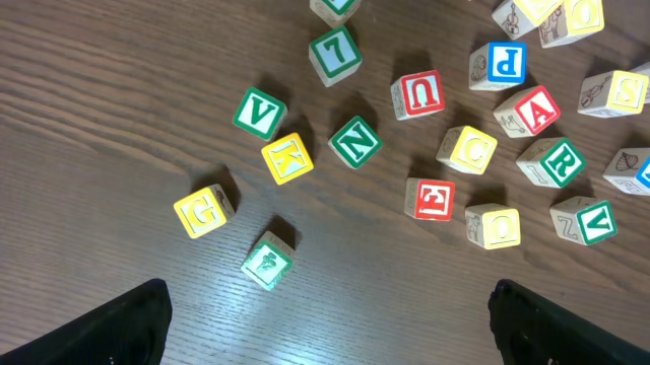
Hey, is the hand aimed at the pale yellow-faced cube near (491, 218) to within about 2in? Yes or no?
No.
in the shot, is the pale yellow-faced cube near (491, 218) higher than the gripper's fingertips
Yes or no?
Yes.
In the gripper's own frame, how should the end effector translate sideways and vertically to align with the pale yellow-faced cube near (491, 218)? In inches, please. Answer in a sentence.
The gripper should go 5.1in to the right and 2.6in down.
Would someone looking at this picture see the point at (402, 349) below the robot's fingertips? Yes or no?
Yes.
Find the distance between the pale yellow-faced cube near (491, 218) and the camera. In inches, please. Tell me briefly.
Around 10.2in.
